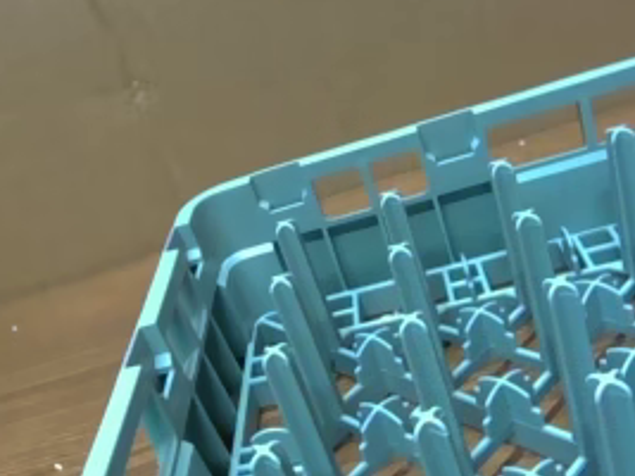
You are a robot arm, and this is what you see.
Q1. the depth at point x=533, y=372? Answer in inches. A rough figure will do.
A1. I'd say 15 in.

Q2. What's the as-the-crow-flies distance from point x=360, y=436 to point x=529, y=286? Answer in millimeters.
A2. The distance is about 106 mm.

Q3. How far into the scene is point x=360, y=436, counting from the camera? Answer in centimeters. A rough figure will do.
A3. Roughly 37 cm.

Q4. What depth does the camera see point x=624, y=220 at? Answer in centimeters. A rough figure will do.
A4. 39 cm or so.

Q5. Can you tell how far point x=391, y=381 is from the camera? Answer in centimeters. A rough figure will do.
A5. Roughly 38 cm.

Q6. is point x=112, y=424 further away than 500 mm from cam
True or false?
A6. false

